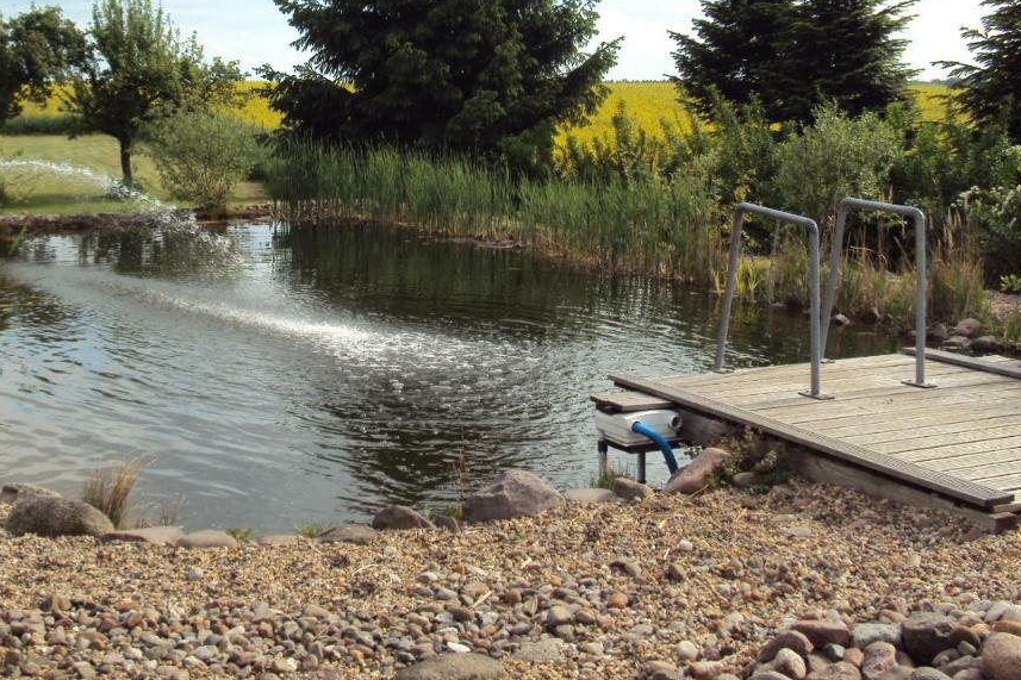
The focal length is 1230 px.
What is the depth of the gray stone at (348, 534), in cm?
584.4
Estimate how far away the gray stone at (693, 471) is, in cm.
632.0
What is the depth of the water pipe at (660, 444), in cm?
704.7
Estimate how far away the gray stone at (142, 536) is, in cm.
555.5
